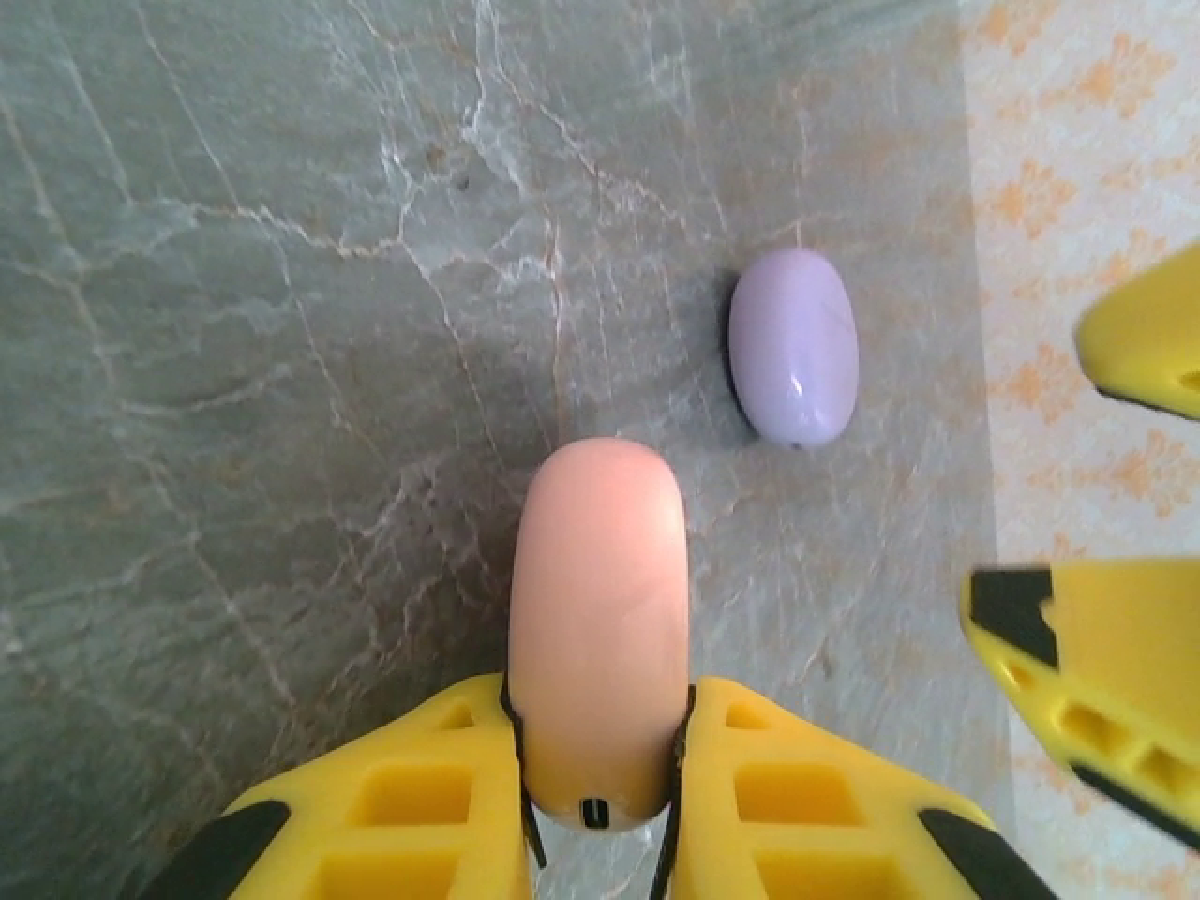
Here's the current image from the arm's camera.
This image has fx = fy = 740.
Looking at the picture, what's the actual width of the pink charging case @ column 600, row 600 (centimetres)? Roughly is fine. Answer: 2 centimetres
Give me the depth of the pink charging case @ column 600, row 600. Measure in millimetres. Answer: 76 millimetres
